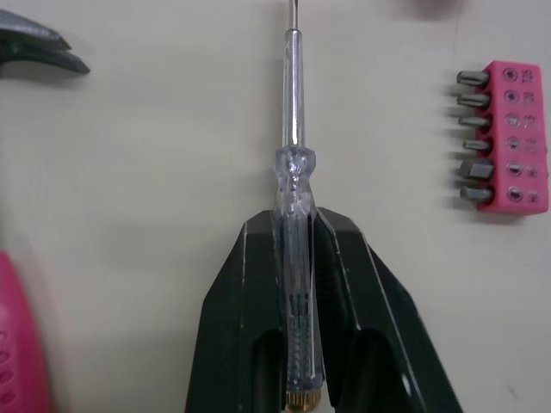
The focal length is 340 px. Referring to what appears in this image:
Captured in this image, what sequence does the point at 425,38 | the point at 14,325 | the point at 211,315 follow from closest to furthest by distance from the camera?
the point at 211,315 → the point at 14,325 → the point at 425,38

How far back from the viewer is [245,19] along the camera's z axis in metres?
0.116

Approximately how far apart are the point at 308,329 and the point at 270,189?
0.137ft

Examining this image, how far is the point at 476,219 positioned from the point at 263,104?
77 millimetres

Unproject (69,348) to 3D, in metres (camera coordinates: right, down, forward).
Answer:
(-0.059, 0.041, 0.097)

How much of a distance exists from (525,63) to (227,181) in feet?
0.358

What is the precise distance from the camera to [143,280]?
3.91 inches

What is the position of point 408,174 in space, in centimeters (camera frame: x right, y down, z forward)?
(4.3, -1.0, 10.8)

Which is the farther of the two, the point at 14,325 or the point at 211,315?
the point at 14,325

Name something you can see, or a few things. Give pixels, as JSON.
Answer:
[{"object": "clear screwdriver", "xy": [296, 129]}]

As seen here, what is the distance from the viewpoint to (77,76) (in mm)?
113

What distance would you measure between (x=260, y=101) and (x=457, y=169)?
2.65 inches

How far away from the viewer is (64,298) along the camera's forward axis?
99 mm

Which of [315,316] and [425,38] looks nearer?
[315,316]

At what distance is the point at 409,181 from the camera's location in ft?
0.353

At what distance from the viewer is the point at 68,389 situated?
9.5cm

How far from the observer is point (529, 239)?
103 mm

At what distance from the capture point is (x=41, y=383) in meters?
0.090
